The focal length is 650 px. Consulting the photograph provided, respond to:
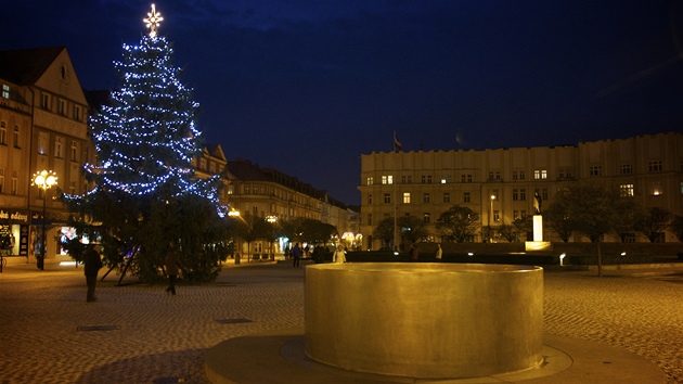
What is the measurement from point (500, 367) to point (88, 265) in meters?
14.9

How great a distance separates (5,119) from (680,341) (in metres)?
48.2

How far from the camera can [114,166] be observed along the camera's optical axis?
85.7ft

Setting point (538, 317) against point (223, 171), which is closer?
point (538, 317)

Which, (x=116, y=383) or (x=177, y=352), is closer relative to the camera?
(x=116, y=383)

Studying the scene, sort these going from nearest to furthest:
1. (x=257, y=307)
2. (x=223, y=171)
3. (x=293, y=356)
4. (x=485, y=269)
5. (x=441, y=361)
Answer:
(x=441, y=361) < (x=293, y=356) < (x=485, y=269) < (x=257, y=307) < (x=223, y=171)

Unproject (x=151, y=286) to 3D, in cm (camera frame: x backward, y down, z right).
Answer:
(-2562, 371, -745)

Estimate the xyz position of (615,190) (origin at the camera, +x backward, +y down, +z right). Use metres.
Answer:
(-58.22, -0.14, 24.35)

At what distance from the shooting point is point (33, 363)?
946 cm

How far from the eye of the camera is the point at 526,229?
7950cm

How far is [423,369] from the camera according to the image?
7.97 m

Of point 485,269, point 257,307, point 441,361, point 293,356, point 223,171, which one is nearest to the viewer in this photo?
point 441,361

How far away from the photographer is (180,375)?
28.7 feet

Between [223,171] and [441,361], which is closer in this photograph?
[441,361]

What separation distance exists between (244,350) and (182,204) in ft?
57.0

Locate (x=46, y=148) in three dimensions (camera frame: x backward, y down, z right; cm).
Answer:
(-5275, -354, -2381)

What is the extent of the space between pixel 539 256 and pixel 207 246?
2378 centimetres

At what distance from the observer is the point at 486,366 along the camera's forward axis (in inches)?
319

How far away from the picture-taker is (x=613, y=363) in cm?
889

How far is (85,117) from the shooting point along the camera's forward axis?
5853cm

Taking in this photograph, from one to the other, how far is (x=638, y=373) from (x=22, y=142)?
50.6 meters

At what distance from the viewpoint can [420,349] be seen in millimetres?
7977

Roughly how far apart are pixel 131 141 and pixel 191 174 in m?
2.76
